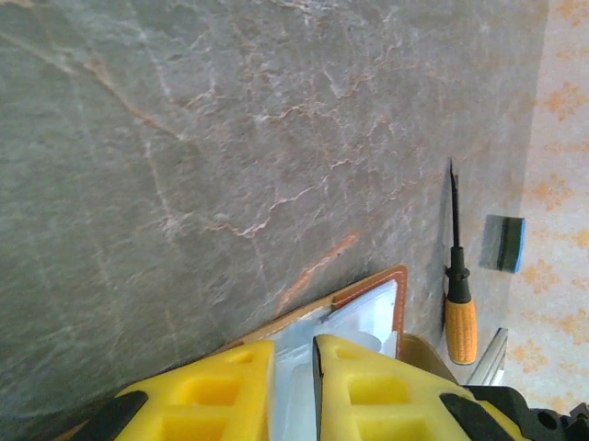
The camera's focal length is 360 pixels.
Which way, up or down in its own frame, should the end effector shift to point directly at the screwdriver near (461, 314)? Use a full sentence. In the tool frame, the vertical direction toward the screwdriver near (461, 314) is down.
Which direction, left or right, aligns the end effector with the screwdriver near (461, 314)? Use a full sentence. To reach the screwdriver near (461, 314), the hand has to go right.
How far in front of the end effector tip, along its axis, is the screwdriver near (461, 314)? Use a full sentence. In the gripper's forward direction, the gap from the tips to the screwdriver near (461, 314) measures 14.2 cm.
